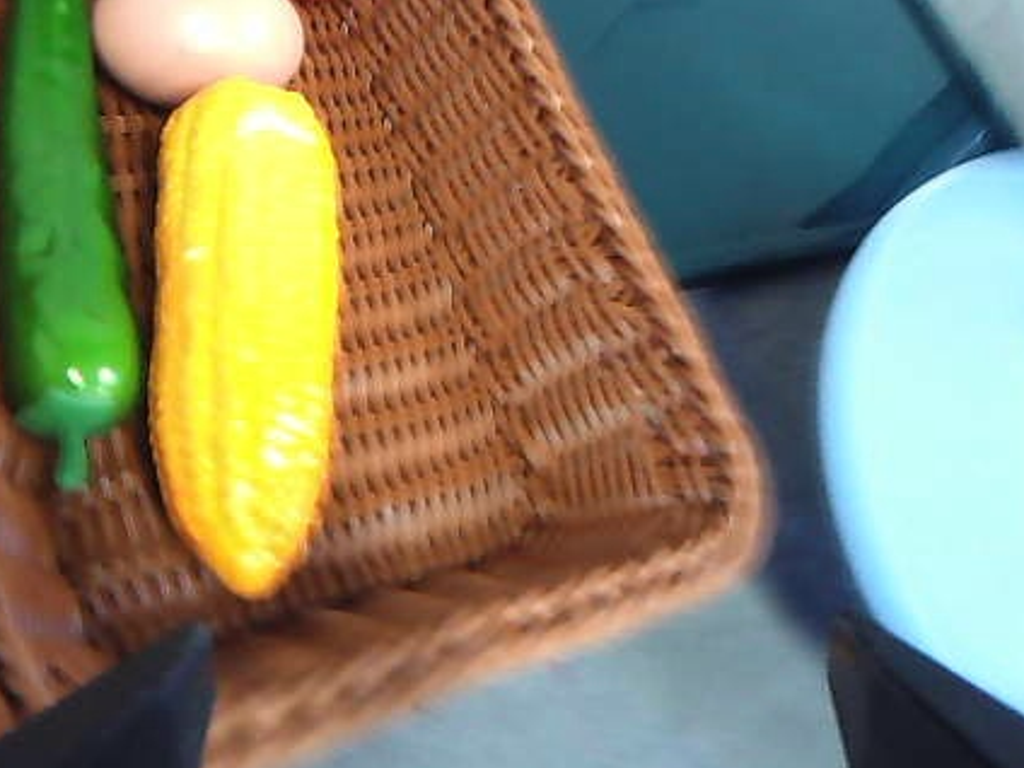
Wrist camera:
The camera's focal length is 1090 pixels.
Operator: Scanning the photo from left to right, which object comes up first: the yellow corn @ column 247, row 358 or the green pepper @ column 61, row 213?
Robot: the green pepper
Operator: If this photo were rotated 180 degrees, which would then sit nearer the bottom edge, the tan egg @ column 199, row 25 or the yellow corn @ column 247, row 358?
Robot: the tan egg
Operator: Seen from the camera, does reaching the yellow corn @ column 247, row 358 from its right put the hand between the green pepper @ column 61, row 213 and the yellow corn @ column 247, row 358?
Robot: no
